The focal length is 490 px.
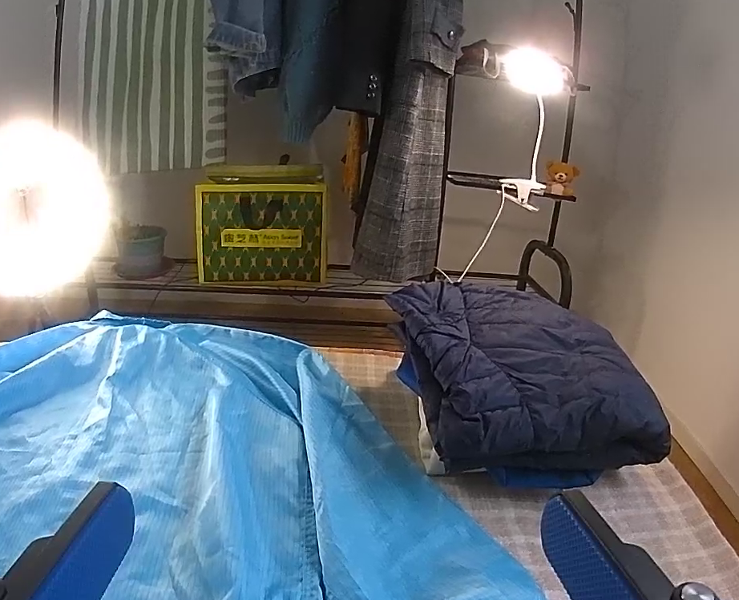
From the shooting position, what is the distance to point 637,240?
152.1cm

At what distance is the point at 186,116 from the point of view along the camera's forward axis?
1191mm

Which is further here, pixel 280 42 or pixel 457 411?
pixel 280 42

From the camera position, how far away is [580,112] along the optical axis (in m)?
1.573

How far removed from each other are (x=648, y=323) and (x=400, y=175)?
3.262ft

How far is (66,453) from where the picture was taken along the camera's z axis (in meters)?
0.493

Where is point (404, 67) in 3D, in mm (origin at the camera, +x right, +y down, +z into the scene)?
(82, -501, 988)

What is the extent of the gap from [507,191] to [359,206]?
38.3 centimetres

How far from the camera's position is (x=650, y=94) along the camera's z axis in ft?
4.505

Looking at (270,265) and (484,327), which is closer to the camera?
(484,327)

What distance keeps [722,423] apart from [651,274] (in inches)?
21.98

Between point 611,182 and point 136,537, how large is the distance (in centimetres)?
182.2

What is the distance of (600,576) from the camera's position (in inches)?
3.13

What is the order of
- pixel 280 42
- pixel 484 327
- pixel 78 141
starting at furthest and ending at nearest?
pixel 78 141, pixel 280 42, pixel 484 327

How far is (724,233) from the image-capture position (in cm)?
109.9

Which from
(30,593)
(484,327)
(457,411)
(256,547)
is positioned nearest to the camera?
(30,593)

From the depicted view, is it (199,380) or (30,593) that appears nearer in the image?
(30,593)

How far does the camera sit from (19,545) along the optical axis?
1.145 feet

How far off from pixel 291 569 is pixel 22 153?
0.859m

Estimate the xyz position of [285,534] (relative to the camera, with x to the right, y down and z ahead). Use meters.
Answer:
(-0.078, 0.225, 0.435)

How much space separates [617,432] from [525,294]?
13.43 inches

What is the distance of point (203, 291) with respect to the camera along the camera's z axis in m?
1.296

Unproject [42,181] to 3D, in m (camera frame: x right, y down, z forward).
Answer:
(-0.621, -0.244, 0.790)
